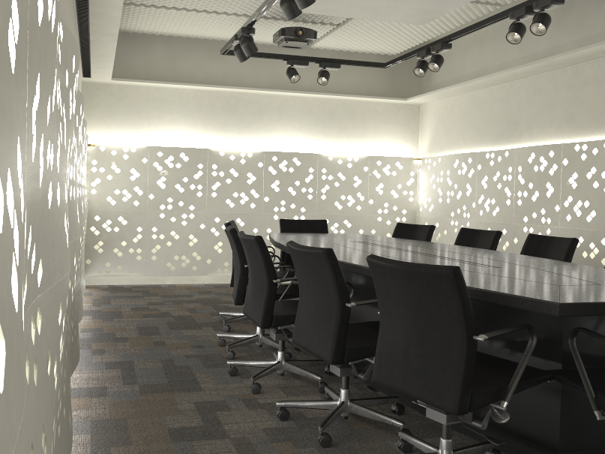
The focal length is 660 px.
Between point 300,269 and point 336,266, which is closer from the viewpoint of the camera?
point 336,266

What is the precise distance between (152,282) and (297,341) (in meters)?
4.23

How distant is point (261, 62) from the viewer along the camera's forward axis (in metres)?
7.03

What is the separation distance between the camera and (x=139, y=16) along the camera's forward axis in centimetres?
574

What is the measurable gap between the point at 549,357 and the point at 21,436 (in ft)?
7.08

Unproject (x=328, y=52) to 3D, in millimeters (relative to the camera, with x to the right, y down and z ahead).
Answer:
(287, -1915, 7250)

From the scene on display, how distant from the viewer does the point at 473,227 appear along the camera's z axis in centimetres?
642

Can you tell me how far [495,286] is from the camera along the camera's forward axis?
2320mm

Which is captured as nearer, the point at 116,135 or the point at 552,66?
the point at 552,66

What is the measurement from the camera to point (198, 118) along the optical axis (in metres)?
6.86

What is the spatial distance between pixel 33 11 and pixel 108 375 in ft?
9.53

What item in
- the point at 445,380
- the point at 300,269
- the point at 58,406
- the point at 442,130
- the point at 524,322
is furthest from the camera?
the point at 442,130

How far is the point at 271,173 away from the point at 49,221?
575 centimetres

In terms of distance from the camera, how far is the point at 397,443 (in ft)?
8.31

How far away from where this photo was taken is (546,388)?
7.87 feet

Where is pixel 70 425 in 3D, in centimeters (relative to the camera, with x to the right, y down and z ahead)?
(-75, 64, 214)

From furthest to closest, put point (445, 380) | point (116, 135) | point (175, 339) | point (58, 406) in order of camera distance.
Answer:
point (116, 135) → point (175, 339) → point (445, 380) → point (58, 406)

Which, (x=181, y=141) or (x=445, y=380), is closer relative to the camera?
(x=445, y=380)

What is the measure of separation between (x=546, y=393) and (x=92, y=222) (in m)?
5.04

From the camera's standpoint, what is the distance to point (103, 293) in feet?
20.0

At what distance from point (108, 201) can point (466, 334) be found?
5.11 meters

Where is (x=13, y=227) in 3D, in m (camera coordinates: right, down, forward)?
(-0.25, 0.00, 0.56)

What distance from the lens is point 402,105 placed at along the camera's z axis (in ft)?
24.8
